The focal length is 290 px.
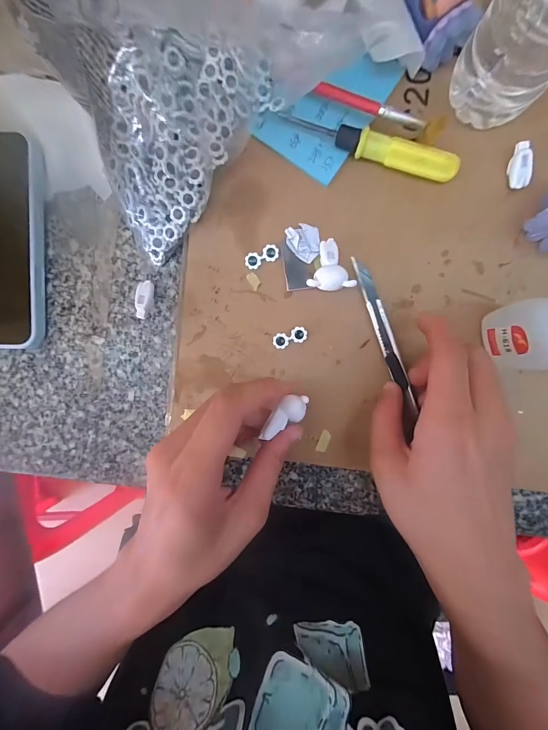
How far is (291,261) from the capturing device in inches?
8.60

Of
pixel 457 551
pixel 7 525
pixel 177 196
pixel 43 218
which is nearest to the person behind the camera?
pixel 457 551

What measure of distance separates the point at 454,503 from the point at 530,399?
0.420ft

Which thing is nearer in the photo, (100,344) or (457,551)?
(457,551)

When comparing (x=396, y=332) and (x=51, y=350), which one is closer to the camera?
(x=396, y=332)

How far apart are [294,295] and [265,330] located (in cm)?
3.5

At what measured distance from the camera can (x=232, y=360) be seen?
0.743 feet

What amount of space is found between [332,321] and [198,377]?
0.368ft

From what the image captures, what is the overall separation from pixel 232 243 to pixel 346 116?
125 millimetres

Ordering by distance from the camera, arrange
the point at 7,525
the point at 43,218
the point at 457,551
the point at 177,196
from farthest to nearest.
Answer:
the point at 7,525 > the point at 43,218 > the point at 177,196 > the point at 457,551

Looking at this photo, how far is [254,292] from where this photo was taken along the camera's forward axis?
0.740ft

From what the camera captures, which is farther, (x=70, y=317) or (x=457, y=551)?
(x=70, y=317)

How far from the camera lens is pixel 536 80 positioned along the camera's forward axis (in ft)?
0.569

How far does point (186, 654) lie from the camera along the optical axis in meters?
0.244

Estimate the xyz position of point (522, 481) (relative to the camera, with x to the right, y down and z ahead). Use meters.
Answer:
(0.195, 0.091, 0.230)

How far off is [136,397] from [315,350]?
150 mm

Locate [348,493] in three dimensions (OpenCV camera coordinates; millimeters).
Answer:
(60, 103, 235)

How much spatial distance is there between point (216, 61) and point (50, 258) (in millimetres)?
191

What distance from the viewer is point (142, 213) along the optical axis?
0.209m

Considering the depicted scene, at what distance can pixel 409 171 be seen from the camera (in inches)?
8.25

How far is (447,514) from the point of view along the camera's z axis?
0.520 feet

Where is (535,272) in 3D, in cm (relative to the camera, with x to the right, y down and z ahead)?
(19.5, -6.9, 21.8)

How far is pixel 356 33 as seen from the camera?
192 millimetres
